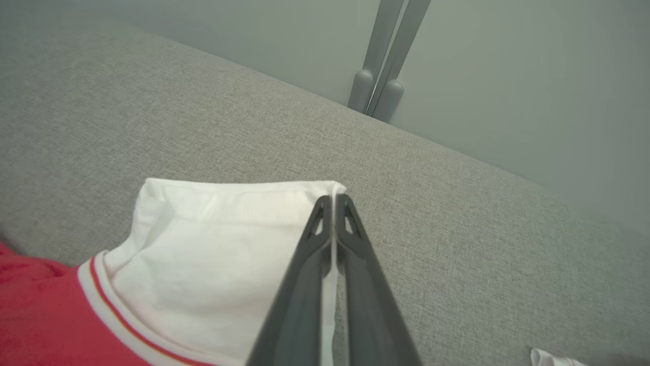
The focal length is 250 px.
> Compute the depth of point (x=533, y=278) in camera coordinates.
20 cm
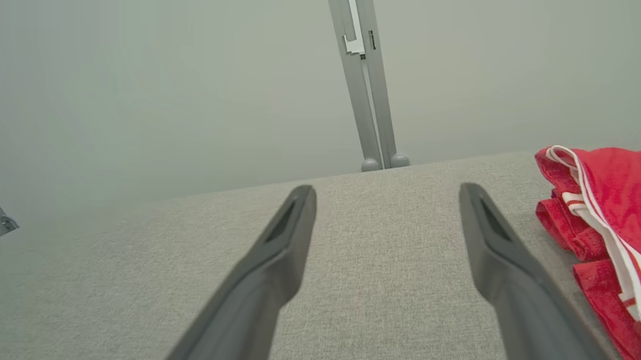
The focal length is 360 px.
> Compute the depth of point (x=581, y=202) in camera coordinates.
23 cm
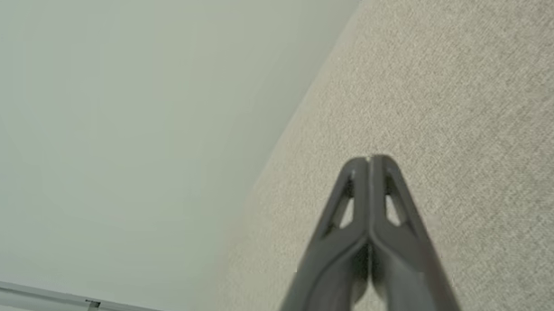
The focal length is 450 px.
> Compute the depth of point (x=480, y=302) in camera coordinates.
17 cm
